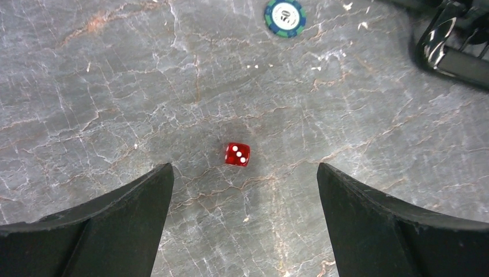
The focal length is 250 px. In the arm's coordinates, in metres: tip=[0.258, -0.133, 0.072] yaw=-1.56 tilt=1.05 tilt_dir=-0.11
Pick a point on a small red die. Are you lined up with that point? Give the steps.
Small red die: pixel (238, 151)
Going straight down, the gripper lands at: (231, 173)
Gap right in the image ≈ 0.002 m
Gap up in the image ≈ 0.017 m
Image right, in the arm's axes = (cos(yaw), sin(yaw)) = (cos(-1.56), sin(-1.56)) = (0.011, -1.000)
Image up, in the arm's axes = (-sin(yaw), cos(yaw)) = (1.000, 0.011)
Move = gap right × image right + gap up × image up = 0.002 × (0.011, -1.000) + 0.017 × (1.000, 0.011) = (0.017, -0.002) m
Goal = tip + move = (0.258, -0.133) + (0.017, -0.002) = (0.275, -0.135) m
Length of the move = √(0.017² + (-0.002)²) = 0.017 m
Lined up (within 0.02 m)? 0.017 < 0.02, so yes
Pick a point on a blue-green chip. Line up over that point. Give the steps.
Blue-green chip: pixel (290, 25)
Going straight down, the gripper lands at: (231, 173)
Gap right in the image ≈ 0.053 m
Gap up in the image ≈ 0.135 m
Image right, in the arm's axes = (cos(yaw), sin(yaw)) = (cos(-1.56), sin(-1.56)) = (0.011, -1.000)
Image up, in the arm's axes = (-sin(yaw), cos(yaw)) = (1.000, 0.011)
Move = gap right × image right + gap up × image up = 0.053 × (0.011, -1.000) + 0.135 × (1.000, 0.011) = (0.136, -0.052) m
Goal = tip + move = (0.258, -0.133) + (0.136, -0.052) = (0.394, -0.185) m
Length of the move = √(0.136² + (-0.052)²) = 0.146 m
Lined up before moving (within 0.02 m)? 0.146 ≥ 0.02, so no
